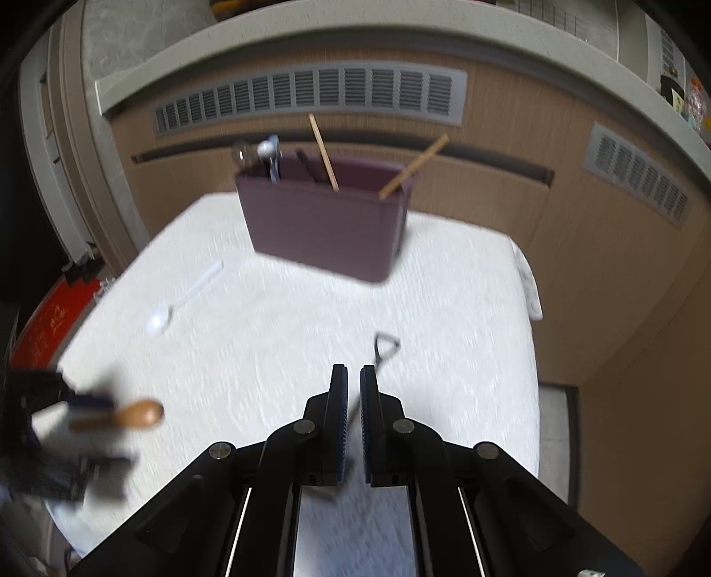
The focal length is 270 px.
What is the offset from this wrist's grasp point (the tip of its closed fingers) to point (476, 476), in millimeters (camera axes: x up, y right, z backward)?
(-14, 34, 69)

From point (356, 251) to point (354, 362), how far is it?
10.9 cm

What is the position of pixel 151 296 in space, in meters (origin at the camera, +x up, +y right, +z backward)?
(0.006, -0.259, -0.281)

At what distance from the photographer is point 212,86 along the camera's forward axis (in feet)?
1.01

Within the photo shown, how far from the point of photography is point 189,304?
0.899 ft

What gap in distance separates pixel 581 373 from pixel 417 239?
0.67m

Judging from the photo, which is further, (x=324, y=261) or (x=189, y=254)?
(x=189, y=254)

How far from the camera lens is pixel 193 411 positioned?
7.59 inches

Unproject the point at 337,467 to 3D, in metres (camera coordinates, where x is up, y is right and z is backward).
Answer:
(-0.048, -0.005, -0.069)

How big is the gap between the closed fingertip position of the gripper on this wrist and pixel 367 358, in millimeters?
106

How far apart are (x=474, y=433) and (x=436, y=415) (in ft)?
0.12

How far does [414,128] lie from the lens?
12.32 inches

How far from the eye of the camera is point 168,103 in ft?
1.10

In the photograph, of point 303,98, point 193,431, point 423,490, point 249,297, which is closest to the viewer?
point 423,490

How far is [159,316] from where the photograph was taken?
0.26m

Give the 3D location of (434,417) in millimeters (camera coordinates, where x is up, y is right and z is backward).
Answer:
(-92, 64, -197)

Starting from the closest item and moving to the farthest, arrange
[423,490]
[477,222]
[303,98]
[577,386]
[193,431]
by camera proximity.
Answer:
[423,490]
[193,431]
[303,98]
[477,222]
[577,386]

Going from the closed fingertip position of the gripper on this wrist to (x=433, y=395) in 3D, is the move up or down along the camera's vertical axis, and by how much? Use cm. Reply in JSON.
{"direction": "down", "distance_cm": 4.1}

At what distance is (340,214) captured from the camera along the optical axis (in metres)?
0.24

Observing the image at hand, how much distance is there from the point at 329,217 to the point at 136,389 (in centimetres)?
26.1

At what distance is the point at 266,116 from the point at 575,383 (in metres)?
1.00

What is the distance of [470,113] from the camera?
0.27m

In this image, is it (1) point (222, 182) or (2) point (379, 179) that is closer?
(2) point (379, 179)

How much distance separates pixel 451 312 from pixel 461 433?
0.412 ft

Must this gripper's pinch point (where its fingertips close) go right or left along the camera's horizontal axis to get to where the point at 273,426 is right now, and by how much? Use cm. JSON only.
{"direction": "left", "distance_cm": 6.3}

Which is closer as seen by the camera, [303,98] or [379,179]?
[379,179]

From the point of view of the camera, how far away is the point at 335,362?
232mm
